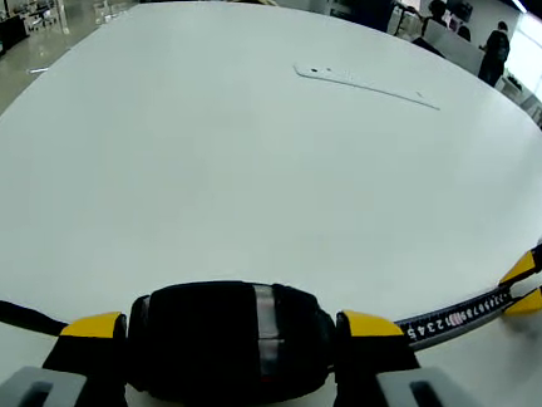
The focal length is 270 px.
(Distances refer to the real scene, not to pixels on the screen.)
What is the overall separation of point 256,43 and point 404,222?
0.404 metres

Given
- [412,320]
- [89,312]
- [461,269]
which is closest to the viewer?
[89,312]

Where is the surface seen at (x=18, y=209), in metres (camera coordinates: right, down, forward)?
(-0.219, 0.007, 0.152)

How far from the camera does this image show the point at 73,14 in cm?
271.7

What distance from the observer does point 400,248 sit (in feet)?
0.668

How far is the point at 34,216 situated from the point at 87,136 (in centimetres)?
10.3

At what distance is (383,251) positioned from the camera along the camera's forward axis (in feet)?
0.651

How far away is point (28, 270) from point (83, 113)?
195 millimetres

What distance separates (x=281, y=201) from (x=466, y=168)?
302 mm

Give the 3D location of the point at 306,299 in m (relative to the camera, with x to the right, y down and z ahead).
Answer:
(0.013, 0.034, 0.090)

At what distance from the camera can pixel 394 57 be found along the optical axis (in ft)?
1.913

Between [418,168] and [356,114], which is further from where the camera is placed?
[356,114]

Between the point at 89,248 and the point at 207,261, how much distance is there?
3.42 inches

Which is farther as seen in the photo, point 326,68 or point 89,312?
point 326,68

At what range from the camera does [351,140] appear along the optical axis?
0.282m

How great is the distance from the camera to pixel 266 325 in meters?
0.075

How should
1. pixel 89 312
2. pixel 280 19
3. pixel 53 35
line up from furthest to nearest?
pixel 53 35, pixel 280 19, pixel 89 312

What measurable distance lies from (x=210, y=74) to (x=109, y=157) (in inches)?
7.43

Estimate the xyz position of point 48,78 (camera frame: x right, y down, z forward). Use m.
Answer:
(-0.358, -0.206, 0.281)

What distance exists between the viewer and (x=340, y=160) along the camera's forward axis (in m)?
0.255

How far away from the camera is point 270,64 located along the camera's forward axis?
0.372m

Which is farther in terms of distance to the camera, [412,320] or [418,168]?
[418,168]

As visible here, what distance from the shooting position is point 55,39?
215.1cm
